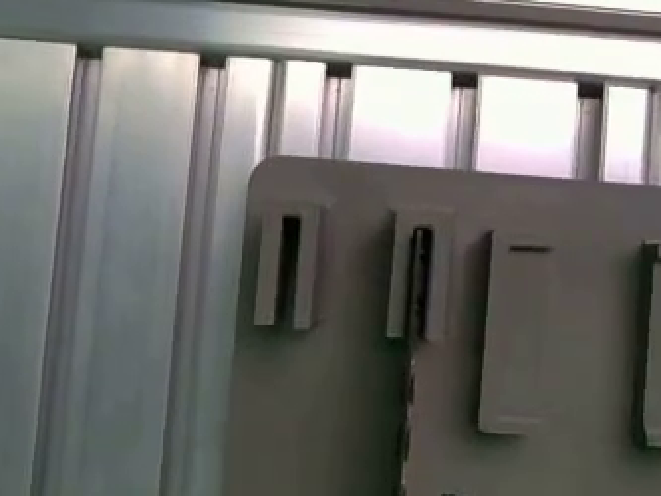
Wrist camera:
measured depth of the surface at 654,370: 8.7 inches
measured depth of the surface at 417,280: 8.7 inches
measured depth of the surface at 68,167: 9.7 inches
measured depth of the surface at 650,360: 8.8 inches
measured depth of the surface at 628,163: 9.4 inches
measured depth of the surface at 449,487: 9.2 inches
